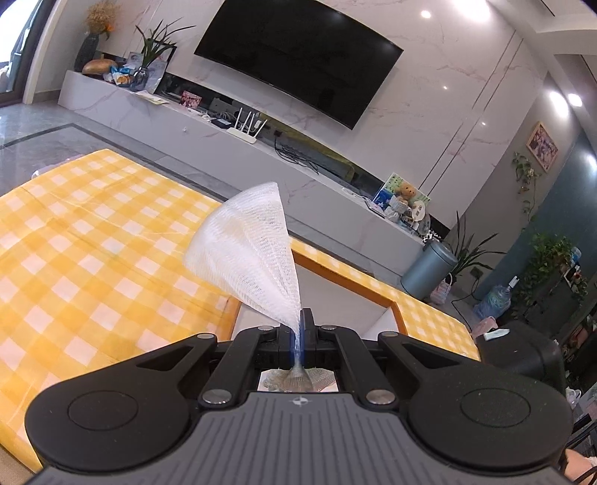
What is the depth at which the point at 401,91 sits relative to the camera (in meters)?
1.60

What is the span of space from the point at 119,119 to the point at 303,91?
128.1cm

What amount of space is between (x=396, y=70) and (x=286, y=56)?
0.75 metres

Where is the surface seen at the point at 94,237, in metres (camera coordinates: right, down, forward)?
(-0.296, -0.022, 0.326)

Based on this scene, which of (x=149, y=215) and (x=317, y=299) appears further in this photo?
(x=149, y=215)

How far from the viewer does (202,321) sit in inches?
12.91

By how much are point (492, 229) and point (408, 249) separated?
3.325 ft

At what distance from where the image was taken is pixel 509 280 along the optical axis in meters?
2.36

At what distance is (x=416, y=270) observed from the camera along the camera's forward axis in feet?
6.09

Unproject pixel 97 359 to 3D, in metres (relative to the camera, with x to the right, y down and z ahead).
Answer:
(-0.201, 0.108, 0.211)

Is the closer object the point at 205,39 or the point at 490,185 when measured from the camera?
the point at 205,39

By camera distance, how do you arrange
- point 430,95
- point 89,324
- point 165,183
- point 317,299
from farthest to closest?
point 430,95 → point 165,183 → point 317,299 → point 89,324

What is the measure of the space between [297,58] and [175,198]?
1467 mm

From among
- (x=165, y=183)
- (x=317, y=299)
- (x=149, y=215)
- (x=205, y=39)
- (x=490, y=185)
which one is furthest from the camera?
(x=490, y=185)

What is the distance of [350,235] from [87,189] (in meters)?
1.66

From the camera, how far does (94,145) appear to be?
4.111 feet

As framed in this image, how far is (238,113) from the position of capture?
5.580ft

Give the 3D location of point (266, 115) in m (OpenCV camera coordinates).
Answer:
(-0.221, -0.927, 1.735)

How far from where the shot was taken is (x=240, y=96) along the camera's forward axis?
167.0 centimetres

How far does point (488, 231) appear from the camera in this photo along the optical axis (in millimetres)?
2115

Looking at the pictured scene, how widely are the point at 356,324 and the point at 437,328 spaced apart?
40.5 centimetres

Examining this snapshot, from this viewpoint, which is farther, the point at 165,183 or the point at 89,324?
the point at 165,183

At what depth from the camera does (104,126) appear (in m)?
1.49
